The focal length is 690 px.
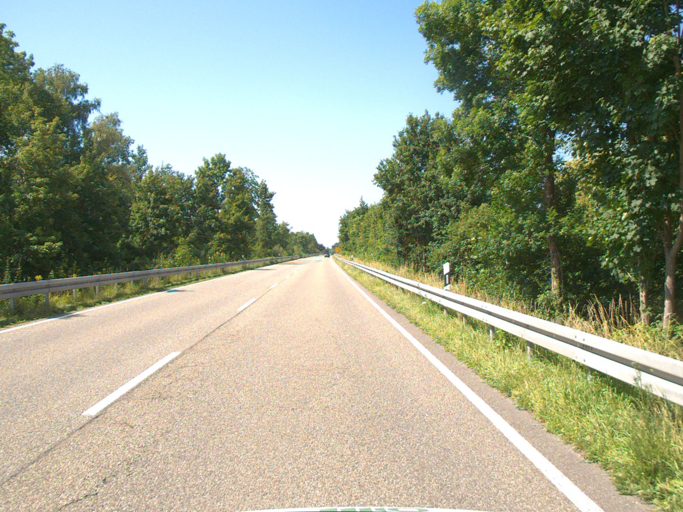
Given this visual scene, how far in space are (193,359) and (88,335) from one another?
12.5 feet

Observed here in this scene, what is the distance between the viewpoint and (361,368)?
30.6ft

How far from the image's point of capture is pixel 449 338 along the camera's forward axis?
37.8 feet

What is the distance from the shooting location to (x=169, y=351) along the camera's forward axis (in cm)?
1077

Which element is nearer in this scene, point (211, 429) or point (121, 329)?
point (211, 429)

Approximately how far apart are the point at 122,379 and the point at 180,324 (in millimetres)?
6485

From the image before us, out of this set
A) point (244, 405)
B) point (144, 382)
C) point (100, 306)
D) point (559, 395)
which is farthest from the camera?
point (100, 306)

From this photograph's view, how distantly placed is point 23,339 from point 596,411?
10.00m

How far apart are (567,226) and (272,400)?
16126 millimetres

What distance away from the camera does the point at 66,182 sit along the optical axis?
30624 millimetres

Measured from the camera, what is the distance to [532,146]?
69.1ft

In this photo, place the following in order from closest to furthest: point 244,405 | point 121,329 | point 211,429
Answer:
point 211,429 < point 244,405 < point 121,329

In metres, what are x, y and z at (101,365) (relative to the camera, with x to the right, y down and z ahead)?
(-3.29, 1.43, 9.44)

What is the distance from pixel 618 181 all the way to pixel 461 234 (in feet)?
65.3

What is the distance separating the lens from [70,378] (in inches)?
331

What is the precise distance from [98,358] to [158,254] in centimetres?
4007

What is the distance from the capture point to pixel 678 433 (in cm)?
495

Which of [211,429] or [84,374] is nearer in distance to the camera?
[211,429]

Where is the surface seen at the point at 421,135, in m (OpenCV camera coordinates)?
(5.21, -7.41, 44.66)

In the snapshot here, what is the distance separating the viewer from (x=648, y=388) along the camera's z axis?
14.8ft

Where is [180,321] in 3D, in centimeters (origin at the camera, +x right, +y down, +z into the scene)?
(-368, 142, 1576)

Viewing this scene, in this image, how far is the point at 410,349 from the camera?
37.0 ft

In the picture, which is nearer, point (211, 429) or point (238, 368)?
point (211, 429)
